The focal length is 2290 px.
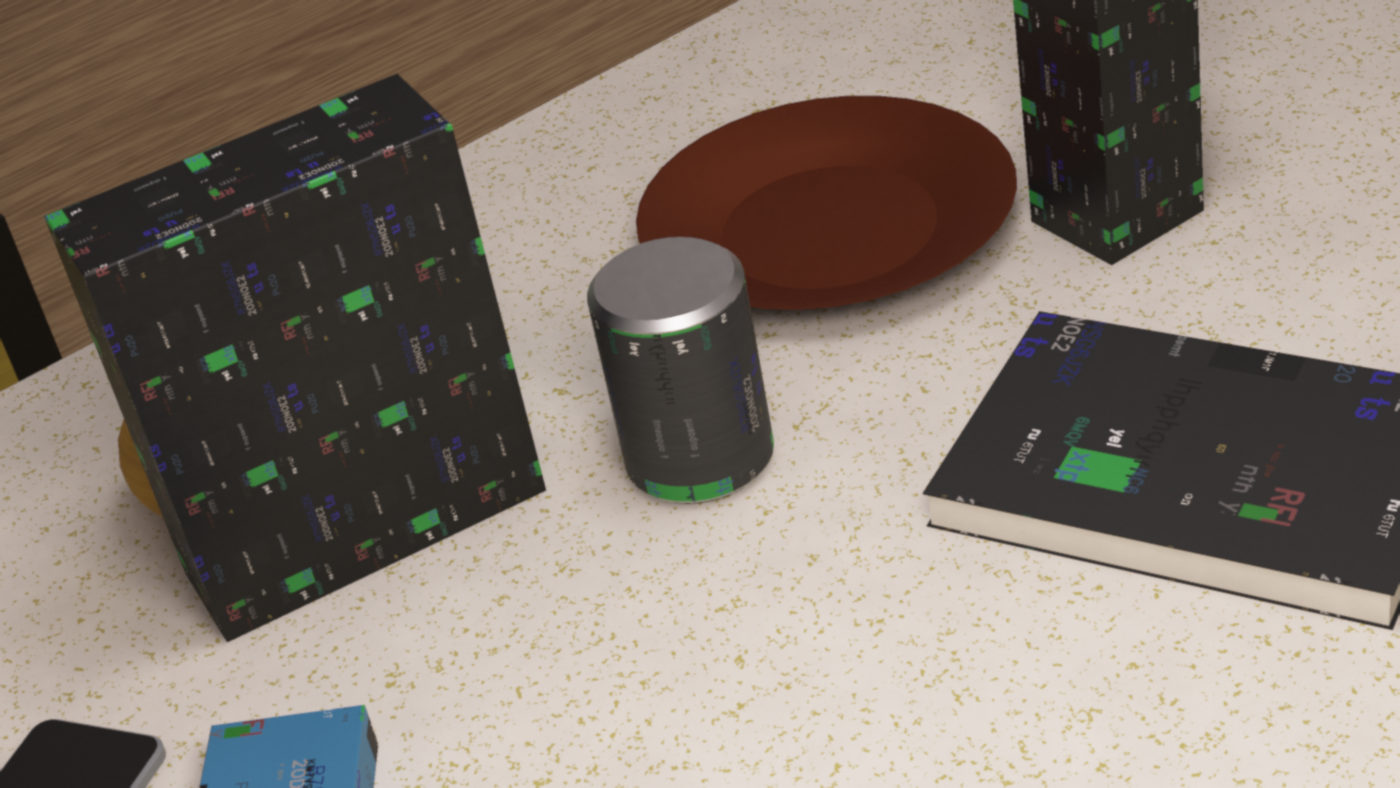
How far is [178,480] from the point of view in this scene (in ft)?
3.337

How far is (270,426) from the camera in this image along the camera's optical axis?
1.028 metres

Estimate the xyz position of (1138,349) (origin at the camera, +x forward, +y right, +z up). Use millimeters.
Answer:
(1108, 212, 22)

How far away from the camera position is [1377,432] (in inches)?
40.67

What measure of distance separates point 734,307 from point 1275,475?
0.254 meters

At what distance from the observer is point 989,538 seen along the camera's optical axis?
3.436ft

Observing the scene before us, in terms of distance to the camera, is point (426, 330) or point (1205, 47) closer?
point (426, 330)

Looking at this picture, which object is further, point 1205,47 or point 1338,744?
point 1205,47

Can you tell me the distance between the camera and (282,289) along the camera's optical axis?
39.23 inches

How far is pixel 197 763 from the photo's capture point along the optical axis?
3.327ft

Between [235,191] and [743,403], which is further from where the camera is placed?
[743,403]

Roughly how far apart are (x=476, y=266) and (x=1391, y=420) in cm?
42.0

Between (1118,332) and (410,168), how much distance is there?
359 mm

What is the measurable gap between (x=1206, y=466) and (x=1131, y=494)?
0.038 m

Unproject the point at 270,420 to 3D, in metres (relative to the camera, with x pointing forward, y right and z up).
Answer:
(1.026, -0.192, -0.012)

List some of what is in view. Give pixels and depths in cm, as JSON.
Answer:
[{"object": "can", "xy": [682, 369], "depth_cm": 104.7}]

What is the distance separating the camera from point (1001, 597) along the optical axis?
101.7 centimetres

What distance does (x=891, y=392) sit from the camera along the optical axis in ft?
3.757
